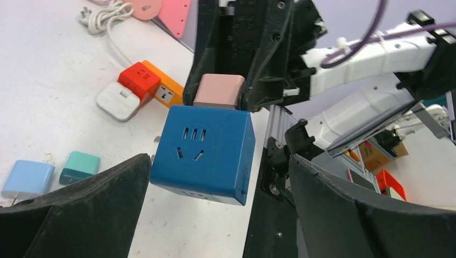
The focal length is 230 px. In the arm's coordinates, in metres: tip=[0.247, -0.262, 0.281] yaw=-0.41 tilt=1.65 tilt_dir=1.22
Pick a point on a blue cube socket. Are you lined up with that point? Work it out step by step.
Blue cube socket: at (201, 166)
Spot straight below the gripper: (218, 158)
Error right in the image ≈ -0.008 m
Error up in the image ≈ -0.007 m
Image right, in the arm's axes = (cos(yaw), sin(yaw)) = (cos(-0.41), sin(-0.41)) = (0.917, -0.399)
Image up, in the arm's axes = (-sin(yaw), cos(yaw)) = (0.399, 0.917)
Move = error right · image right + error up · image up = -0.008 · (0.917, -0.399) + (-0.007) · (0.399, 0.917) = (-0.010, -0.003) m
New position = tip + move = (0.247, -0.262) + (-0.010, -0.003) = (0.237, -0.265) m
Distance to move = √((-0.010)² + (-0.003)²) = 0.010 m
Lined up (within 0.02 m)? 0.010 < 0.02, so yes
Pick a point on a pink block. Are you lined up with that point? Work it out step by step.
Pink block: at (219, 88)
Spot straight below the gripper: (218, 158)
Error right in the image ≈ -0.005 m
Error up in the image ≈ 0.070 m
Image right, in the arm's axes = (cos(yaw), sin(yaw)) = (cos(-0.41), sin(-0.41)) = (0.917, -0.399)
Image up, in the arm's axes = (-sin(yaw), cos(yaw)) = (0.399, 0.917)
Move = error right · image right + error up · image up = -0.005 · (0.917, -0.399) + 0.070 · (0.399, 0.917) = (0.023, 0.066) m
New position = tip + move = (0.247, -0.262) + (0.023, 0.066) = (0.270, -0.196) m
Distance to move = √(0.023² + 0.066²) = 0.070 m
Lined up (within 0.02 m)? 0.070 ≥ 0.02, so no
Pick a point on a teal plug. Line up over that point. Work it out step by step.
Teal plug: at (83, 162)
Spot straight below the gripper: (218, 158)
Error right in the image ≈ -0.086 m
Error up in the image ≈ 0.108 m
Image right, in the arm's axes = (cos(yaw), sin(yaw)) = (cos(-0.41), sin(-0.41)) = (0.917, -0.399)
Image up, in the arm's axes = (-sin(yaw), cos(yaw)) = (0.399, 0.917)
Move = error right · image right + error up · image up = -0.086 · (0.917, -0.399) + 0.108 · (0.399, 0.917) = (-0.036, 0.133) m
New position = tip + move = (0.247, -0.262) + (-0.036, 0.133) = (0.211, -0.129) m
Distance to move = √((-0.036)² + 0.133²) = 0.138 m
Already lined up (within 0.02 m)? 0.138 ≥ 0.02, so no
